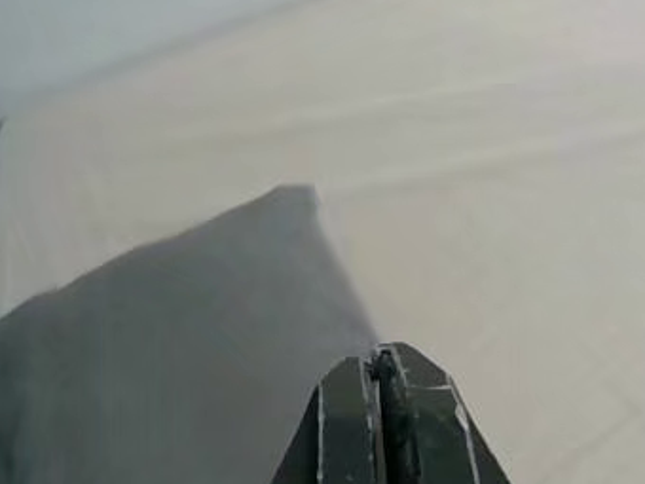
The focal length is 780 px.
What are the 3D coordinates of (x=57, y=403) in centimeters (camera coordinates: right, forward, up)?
(-14.6, 41.9, -8.9)

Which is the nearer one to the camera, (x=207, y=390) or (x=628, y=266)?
(x=207, y=390)

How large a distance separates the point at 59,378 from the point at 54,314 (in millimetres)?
63

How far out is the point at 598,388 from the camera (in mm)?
473

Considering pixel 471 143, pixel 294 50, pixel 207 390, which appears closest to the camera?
pixel 207 390

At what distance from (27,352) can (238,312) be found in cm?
13.7

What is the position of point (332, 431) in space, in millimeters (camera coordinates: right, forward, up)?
(1, 81, -20)

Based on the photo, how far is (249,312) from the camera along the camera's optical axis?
0.437 metres

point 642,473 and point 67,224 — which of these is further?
point 67,224

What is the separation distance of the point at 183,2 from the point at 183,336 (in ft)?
1.681

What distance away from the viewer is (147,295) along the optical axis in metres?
0.464

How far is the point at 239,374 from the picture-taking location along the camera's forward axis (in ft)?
1.311

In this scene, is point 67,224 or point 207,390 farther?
point 67,224

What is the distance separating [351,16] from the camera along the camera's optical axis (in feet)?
2.858

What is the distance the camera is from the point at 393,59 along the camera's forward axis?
799 millimetres

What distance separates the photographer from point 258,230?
1.653 feet

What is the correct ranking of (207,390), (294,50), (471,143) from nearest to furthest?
(207,390) → (471,143) → (294,50)

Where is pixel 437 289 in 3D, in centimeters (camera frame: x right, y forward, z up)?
(8.3, 55.8, -3.5)

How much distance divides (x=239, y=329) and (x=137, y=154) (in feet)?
1.257

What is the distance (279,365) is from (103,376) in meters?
0.101

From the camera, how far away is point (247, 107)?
2.574 feet

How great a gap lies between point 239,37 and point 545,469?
23.69 inches

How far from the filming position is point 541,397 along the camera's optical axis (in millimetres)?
477
